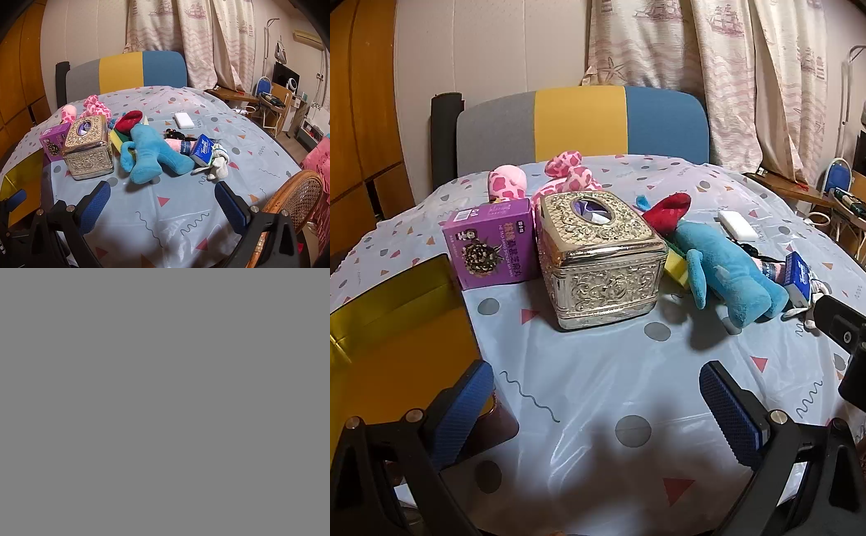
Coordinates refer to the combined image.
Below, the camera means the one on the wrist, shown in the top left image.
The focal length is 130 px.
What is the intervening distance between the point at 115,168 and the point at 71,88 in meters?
1.069

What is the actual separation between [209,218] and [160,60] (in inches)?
43.30

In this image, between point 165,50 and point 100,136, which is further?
point 165,50

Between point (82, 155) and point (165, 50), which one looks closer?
point (82, 155)

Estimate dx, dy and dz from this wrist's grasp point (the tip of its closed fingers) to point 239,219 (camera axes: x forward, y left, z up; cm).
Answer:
(-7.0, -4.9, -1.2)

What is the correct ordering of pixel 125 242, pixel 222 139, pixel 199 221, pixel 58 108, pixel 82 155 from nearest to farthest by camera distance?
pixel 125 242 < pixel 199 221 < pixel 82 155 < pixel 222 139 < pixel 58 108

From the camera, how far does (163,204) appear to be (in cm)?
24.1

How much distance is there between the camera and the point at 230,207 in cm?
7.5

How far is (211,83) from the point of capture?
3.302 ft

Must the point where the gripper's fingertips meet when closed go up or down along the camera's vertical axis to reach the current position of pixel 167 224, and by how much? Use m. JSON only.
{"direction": "down", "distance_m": 0.115}

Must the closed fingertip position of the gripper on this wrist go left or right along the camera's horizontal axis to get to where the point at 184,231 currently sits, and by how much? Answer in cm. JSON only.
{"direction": "right", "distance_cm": 4.1}

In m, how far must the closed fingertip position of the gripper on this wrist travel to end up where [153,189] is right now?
0.161

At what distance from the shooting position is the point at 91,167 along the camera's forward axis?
265 mm

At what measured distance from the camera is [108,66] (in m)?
0.857

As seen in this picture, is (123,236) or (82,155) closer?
(123,236)

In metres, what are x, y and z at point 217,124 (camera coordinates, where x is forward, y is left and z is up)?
(0.495, -0.233, 0.081)

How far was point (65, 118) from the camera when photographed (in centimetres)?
37.0

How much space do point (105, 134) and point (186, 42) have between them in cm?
105.6

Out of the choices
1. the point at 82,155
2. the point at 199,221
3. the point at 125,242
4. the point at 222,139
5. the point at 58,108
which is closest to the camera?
the point at 125,242

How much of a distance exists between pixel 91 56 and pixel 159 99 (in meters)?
1.006

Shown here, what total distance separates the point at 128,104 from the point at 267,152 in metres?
0.741

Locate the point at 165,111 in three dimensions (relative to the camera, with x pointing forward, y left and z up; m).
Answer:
(0.588, -0.016, 0.155)

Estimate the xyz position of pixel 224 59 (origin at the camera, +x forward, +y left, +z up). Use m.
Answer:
(0.906, -0.605, 0.823)

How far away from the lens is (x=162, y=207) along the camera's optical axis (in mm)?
237

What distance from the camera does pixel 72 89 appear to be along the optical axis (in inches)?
34.52

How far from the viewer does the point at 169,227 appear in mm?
200
